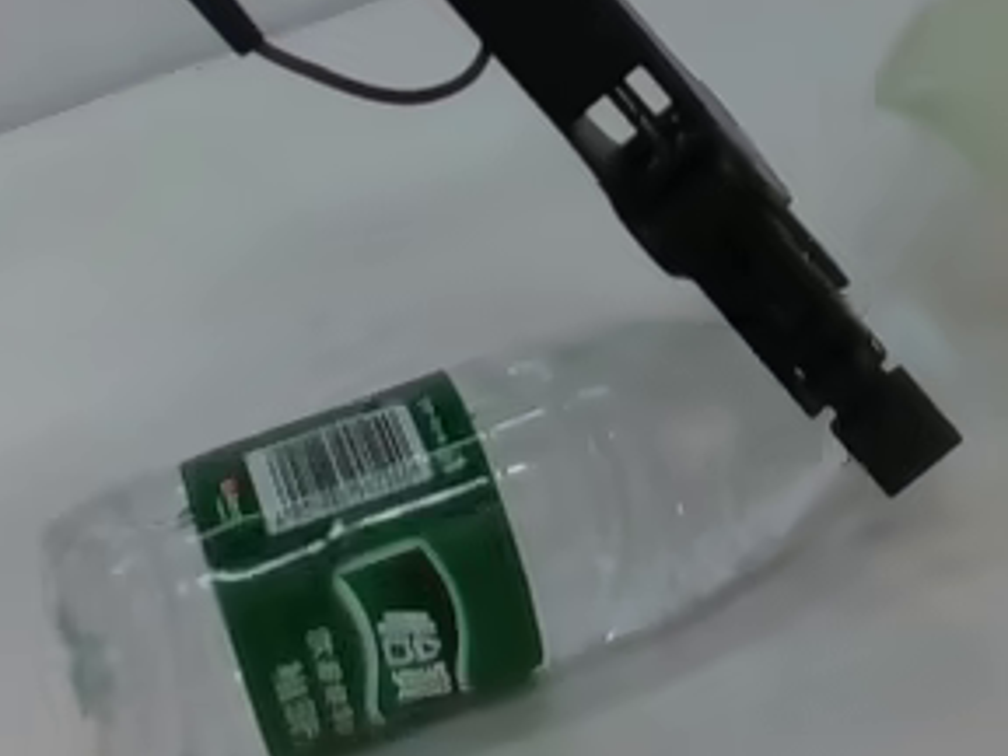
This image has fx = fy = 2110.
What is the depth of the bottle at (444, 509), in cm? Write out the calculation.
Physical size ≈ 5.9 cm
Endpoints: (400, 385), (510, 691)
Apparent size = √((510 − 400)² + (691 − 385)²) = 325 px
Depth = focal length × physical size / apparent size = 2110 × 5.9 / 325 = 38.3 cm
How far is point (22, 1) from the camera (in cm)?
86.4
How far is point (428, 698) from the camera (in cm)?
38.1
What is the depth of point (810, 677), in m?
0.391
